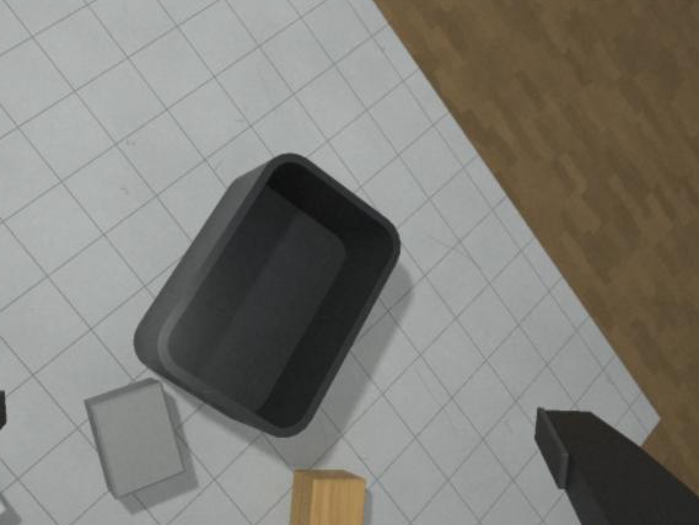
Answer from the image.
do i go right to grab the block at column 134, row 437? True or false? False
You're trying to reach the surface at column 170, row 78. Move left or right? Left
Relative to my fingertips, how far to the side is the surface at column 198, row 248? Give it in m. 0.062 meters to the left
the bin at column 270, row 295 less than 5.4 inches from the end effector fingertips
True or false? False
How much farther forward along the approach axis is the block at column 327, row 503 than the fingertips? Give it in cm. Roughly 23.8 centimeters
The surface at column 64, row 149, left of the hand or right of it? Left
